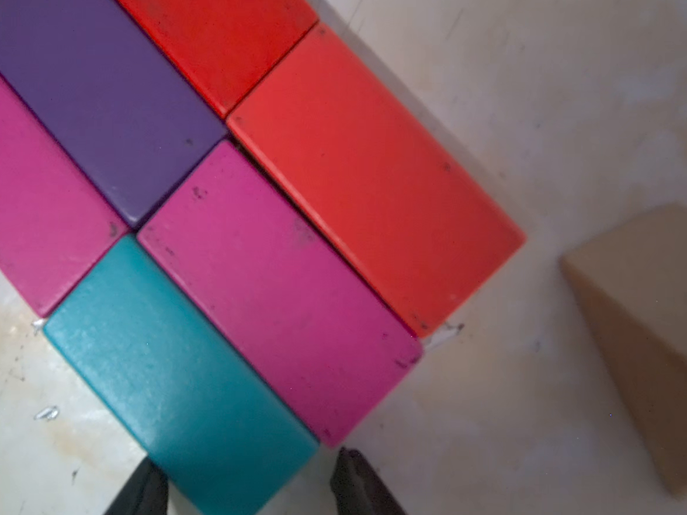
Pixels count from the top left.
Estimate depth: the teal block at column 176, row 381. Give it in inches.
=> 3.1in
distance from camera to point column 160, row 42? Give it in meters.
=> 0.079m
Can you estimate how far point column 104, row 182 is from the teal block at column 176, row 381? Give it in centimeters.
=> 4.4cm
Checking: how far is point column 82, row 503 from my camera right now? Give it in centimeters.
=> 9.0cm
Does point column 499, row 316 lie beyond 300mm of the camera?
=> no
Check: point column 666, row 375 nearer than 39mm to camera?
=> no
